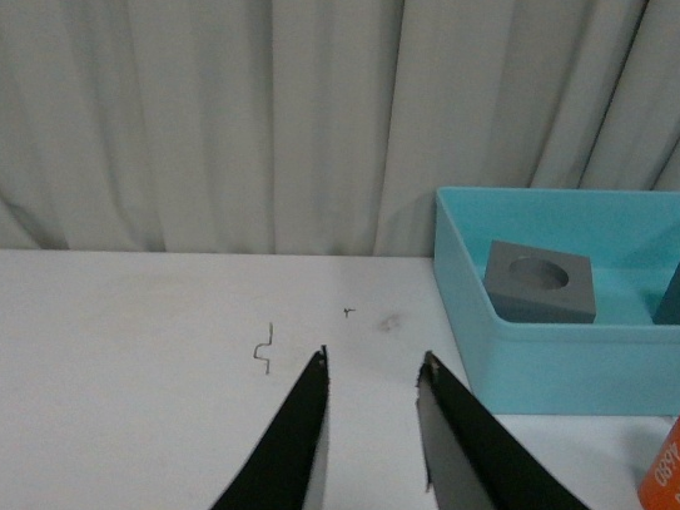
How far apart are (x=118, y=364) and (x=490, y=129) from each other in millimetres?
431

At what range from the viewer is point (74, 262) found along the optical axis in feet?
1.906

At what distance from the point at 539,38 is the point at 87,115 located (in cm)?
44.7

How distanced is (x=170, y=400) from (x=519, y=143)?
1.408 feet

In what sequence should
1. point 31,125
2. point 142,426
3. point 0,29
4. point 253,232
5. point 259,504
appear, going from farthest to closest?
point 253,232 > point 31,125 > point 0,29 > point 142,426 > point 259,504

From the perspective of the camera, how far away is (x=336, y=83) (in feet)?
1.577

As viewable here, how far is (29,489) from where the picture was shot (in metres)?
0.342

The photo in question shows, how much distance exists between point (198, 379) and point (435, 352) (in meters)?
0.219

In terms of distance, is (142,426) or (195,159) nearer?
(142,426)

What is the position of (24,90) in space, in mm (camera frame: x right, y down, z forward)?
(-307, -159, 467)

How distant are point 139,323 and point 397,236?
11.89 inches

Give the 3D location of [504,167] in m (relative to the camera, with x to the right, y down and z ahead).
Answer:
(0.179, -0.096, 0.553)

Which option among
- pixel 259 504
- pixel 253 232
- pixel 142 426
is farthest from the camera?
pixel 253 232

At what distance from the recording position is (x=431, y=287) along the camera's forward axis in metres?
0.565

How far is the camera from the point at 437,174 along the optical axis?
54.2cm

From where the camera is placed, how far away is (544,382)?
39.0 centimetres

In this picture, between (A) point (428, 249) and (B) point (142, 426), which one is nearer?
(B) point (142, 426)

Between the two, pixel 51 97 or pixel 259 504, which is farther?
pixel 51 97

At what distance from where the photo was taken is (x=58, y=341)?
470 millimetres

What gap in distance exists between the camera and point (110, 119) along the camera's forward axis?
50.3 cm

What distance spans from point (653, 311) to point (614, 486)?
0.805 feet

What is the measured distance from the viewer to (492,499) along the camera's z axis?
6.7cm

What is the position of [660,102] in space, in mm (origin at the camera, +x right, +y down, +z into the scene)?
(315, -150, 500)
